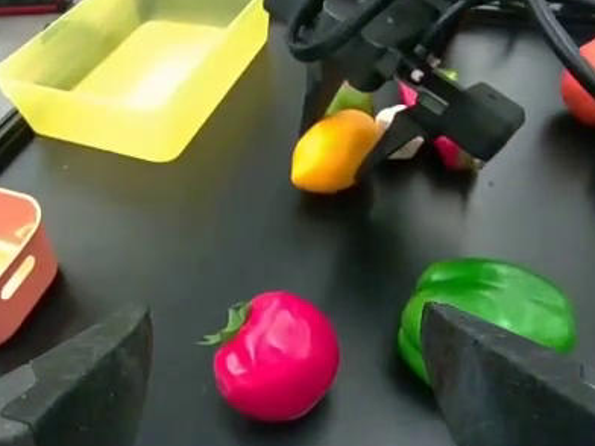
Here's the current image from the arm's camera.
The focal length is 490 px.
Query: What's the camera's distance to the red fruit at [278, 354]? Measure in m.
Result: 0.244 meters
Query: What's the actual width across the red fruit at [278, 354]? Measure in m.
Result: 0.063 meters
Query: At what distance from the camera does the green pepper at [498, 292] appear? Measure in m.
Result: 0.248 meters
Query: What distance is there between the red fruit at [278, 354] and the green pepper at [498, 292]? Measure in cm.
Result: 11.6 centimeters
